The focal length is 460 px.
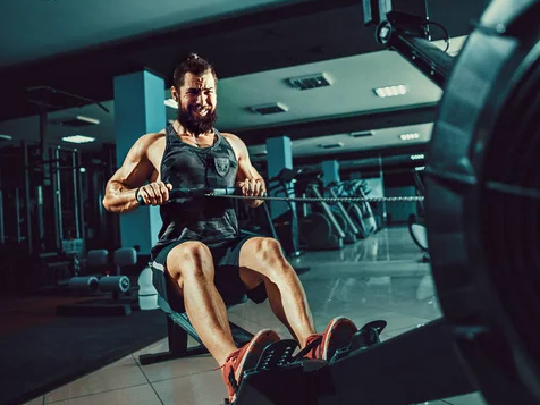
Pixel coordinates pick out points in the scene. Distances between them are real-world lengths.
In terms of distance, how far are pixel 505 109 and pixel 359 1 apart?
3859mm

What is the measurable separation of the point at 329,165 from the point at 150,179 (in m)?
12.8

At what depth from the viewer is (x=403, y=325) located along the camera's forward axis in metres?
2.64

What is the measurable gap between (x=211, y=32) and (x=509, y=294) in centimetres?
440

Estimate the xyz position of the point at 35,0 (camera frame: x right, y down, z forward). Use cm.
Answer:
(-197, -170, 387)

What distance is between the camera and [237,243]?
5.47ft

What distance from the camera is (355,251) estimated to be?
7.80 meters

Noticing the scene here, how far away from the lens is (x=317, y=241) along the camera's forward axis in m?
8.39

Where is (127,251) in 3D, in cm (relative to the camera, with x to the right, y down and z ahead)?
(-119, 41, 385)

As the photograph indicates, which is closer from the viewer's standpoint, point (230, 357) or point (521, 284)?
point (521, 284)

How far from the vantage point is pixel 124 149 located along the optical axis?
5115 millimetres

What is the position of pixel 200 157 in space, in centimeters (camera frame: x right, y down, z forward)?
(-27, -18, 178)

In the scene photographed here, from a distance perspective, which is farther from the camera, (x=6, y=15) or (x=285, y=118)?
(x=285, y=118)

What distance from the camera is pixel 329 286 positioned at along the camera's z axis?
4294mm

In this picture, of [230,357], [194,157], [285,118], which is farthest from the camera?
[285,118]

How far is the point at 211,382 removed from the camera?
77.9 inches

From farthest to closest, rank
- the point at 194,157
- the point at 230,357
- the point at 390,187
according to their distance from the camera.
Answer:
the point at 390,187, the point at 194,157, the point at 230,357

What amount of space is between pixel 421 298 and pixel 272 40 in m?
2.86

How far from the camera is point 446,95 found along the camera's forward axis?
23.4 inches

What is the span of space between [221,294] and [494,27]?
50.5 inches

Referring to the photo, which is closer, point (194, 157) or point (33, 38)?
point (194, 157)

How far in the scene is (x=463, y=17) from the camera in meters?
4.20

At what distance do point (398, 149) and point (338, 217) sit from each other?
5.42 meters
